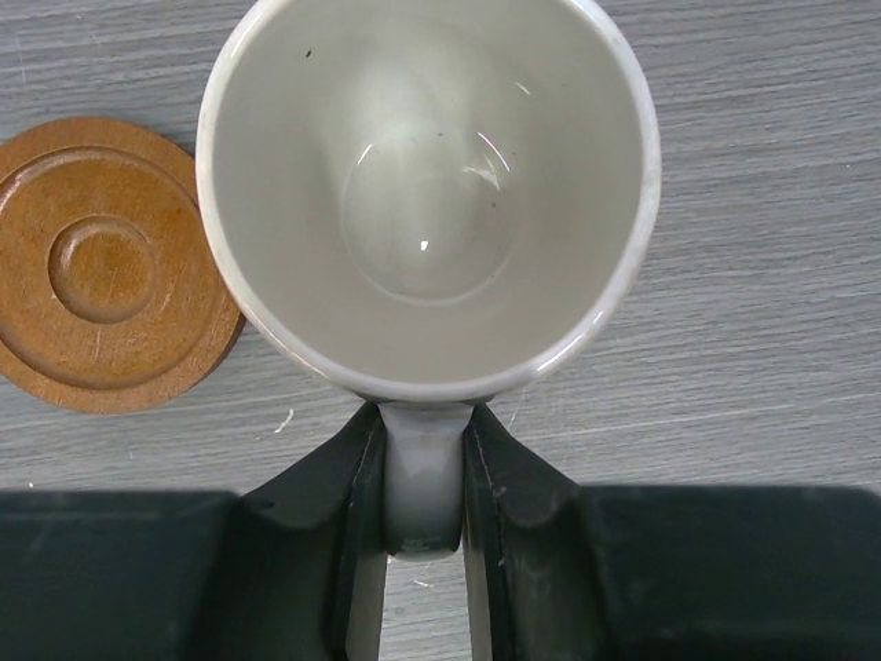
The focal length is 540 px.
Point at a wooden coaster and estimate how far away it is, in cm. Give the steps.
Position in the image: (120, 313)
Edge pixels: (121, 123), (121, 412)
Span in the image = 412 - 123 = 289 px
Physical span ~ 10.6 cm
Depth = focal length * physical span / span in the image = 540 * 10.6 / 289 = 19.8 cm
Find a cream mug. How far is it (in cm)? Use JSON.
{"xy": [430, 175], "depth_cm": 15.2}
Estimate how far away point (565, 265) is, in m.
0.119
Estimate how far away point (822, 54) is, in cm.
20.8
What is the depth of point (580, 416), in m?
0.220
